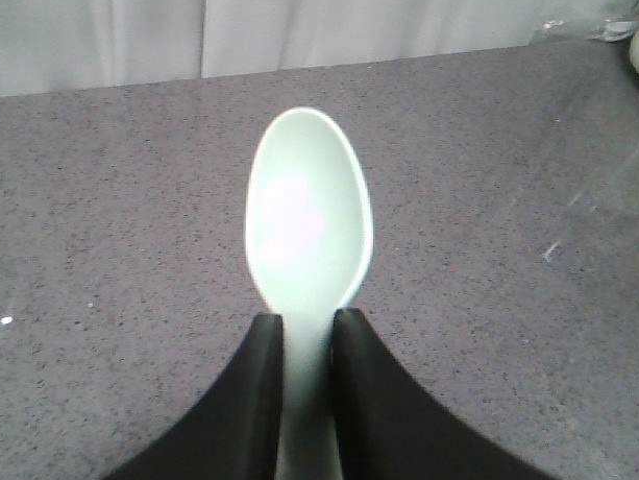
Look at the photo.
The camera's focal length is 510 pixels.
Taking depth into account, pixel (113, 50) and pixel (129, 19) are 0.04 meters apart.
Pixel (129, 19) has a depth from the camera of 0.50 meters.
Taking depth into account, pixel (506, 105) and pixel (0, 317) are 0.61 meters apart.
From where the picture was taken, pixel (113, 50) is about 0.52 meters away.
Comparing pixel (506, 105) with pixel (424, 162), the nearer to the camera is pixel (424, 162).
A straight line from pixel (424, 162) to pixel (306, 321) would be 0.49 meters long.
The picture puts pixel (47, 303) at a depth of 0.39 meters.
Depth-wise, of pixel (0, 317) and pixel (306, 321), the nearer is pixel (306, 321).
